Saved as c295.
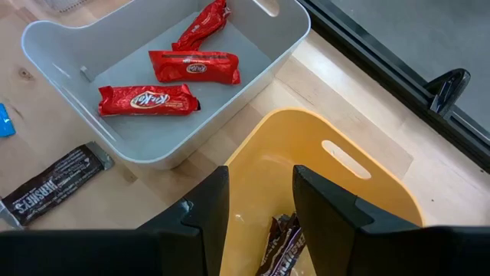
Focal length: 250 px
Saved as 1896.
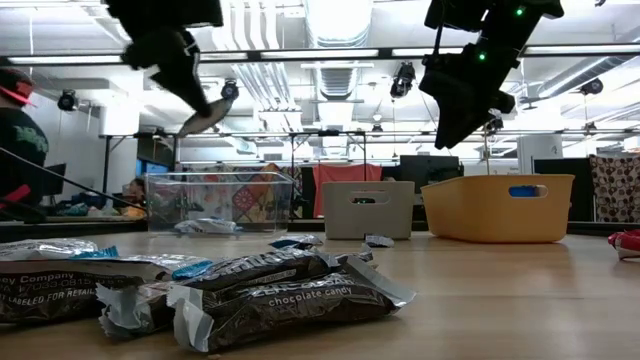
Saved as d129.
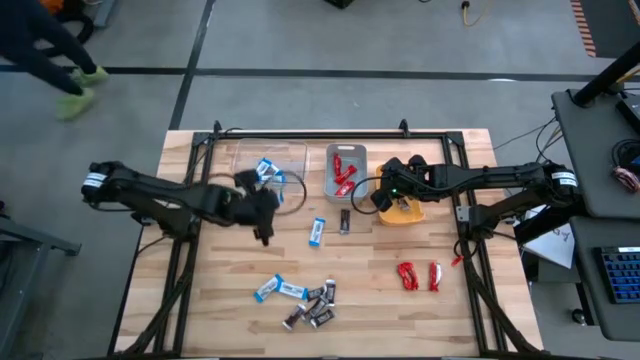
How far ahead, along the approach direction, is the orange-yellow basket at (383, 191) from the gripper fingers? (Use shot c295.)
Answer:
About 7.1 centimeters
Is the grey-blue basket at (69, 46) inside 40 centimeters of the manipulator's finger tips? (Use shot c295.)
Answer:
Yes
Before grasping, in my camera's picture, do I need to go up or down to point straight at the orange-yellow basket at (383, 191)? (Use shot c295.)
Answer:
Down
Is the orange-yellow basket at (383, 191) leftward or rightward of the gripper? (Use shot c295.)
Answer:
Right
